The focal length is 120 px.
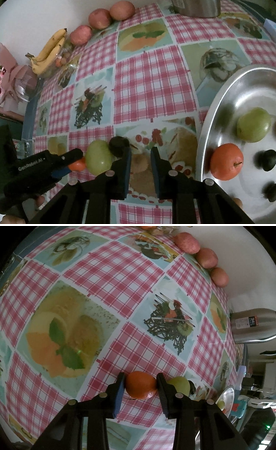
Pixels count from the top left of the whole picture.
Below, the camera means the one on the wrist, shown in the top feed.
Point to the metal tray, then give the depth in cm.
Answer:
(214, 106), 10.4 cm

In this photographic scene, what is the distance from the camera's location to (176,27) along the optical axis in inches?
7.66

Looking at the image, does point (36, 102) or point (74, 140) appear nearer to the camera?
point (74, 140)

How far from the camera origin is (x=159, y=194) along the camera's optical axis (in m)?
0.065

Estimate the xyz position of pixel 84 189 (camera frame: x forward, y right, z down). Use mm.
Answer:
(64, -37, 52)

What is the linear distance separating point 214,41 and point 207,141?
17.6 centimetres

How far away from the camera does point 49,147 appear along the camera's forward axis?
25.6 centimetres

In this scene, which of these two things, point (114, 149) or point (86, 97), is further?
point (86, 97)

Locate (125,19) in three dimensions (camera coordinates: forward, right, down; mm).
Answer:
(283, -37, -281)

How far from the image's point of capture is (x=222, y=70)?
0.138m

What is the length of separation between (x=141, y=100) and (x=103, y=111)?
0.072m

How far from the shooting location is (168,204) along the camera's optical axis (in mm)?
118

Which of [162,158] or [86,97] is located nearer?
[162,158]

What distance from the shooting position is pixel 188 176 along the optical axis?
12.1 cm

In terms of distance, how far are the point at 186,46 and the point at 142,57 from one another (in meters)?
0.082

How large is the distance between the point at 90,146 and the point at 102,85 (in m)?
0.119

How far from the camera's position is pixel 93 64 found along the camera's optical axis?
25.9 centimetres

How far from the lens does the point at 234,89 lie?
10.4 cm
